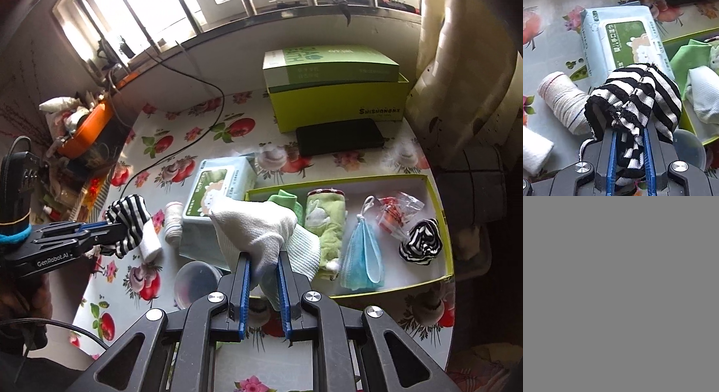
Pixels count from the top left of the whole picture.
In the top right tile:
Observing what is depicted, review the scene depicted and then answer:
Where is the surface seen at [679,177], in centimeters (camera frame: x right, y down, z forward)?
(2.2, 3.2, 7.6)

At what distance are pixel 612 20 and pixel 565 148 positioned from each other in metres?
0.171

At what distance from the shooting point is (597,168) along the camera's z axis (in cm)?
8.3

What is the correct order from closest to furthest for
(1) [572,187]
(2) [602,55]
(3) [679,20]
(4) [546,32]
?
(1) [572,187], (2) [602,55], (4) [546,32], (3) [679,20]

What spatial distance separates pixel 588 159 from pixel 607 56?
6.10 inches

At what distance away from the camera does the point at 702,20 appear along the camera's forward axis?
0.351 metres

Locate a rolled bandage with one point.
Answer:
(565, 97)

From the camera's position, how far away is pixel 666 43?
283 mm

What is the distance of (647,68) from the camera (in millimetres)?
129

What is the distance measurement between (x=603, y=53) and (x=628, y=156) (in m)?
0.150

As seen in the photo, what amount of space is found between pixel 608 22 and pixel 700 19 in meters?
0.205

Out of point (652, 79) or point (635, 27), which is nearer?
point (652, 79)

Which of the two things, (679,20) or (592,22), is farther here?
(679,20)

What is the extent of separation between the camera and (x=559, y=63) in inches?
11.10

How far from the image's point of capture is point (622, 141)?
0.109 m

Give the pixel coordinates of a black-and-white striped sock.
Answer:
(639, 97)

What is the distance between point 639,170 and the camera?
10.7cm

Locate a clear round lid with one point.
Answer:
[688,148]

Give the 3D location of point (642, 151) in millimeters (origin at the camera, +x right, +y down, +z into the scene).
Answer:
(11, 28, 107)

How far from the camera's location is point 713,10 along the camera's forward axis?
366 mm
